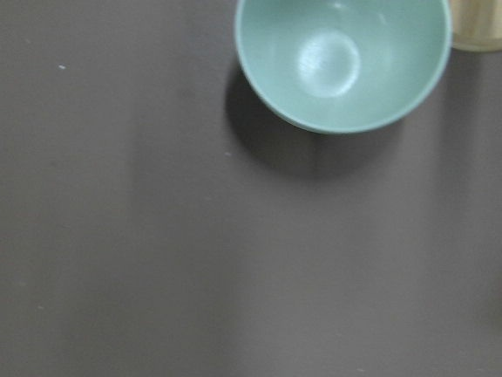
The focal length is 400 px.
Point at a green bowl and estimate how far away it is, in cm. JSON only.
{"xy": [338, 65], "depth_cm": 30.4}
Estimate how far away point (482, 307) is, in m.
0.30
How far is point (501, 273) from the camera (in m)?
0.30
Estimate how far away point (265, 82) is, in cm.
27.5
